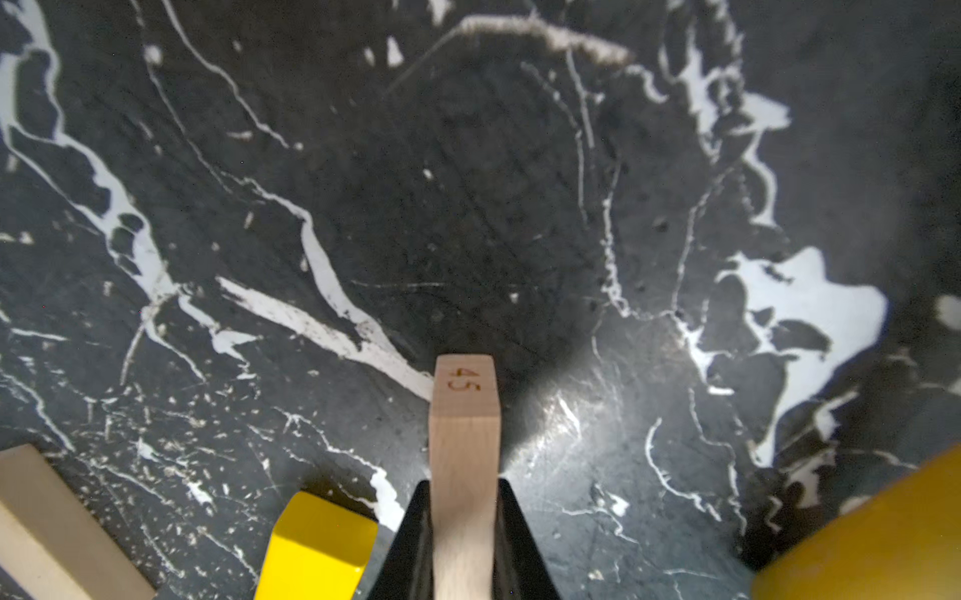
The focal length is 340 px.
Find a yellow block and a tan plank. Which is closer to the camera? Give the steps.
Yellow block: at (322, 538), depth ~ 10.2 cm
Tan plank: at (455, 505), depth ~ 7.0 cm
Compare the depths: 7.0 < 10.2
Answer: tan plank
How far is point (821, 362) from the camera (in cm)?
8.2
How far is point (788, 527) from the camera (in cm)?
9.9
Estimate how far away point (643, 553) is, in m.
0.108
